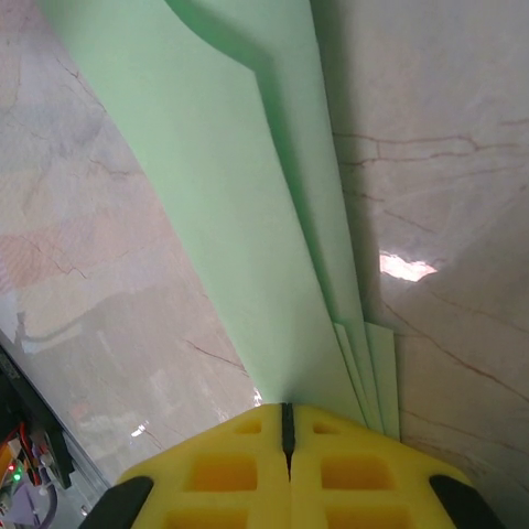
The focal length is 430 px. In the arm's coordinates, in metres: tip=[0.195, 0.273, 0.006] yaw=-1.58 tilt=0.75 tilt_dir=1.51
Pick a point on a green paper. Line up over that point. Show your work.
Green paper: pixel (184, 105)
Where the gripper would land: (298, 422)
Gap right in the image ~ -0.027 m
Gap up in the image ~ 0.065 m
Image right, in the arm's axes = (cos(yaw), sin(yaw)) = (cos(-1.58), sin(-1.58)) = (-0.009, -1.000)
Image up, in the arm's axes = (-sin(yaw), cos(yaw)) = (1.000, -0.009)
Move = gap right * image right + gap up * image up = -0.027 * (-0.009, -1.000) + 0.065 * (1.000, -0.009) = (0.065, 0.026) m
Target = tip + move = (0.195, 0.273) + (0.065, 0.026) = (0.260, 0.299) m
Length of the move = sqrt(0.065**2 + 0.026**2) = 0.070 m
Lined up already (within 0.02 m)? 0.070 >= 0.02, so no
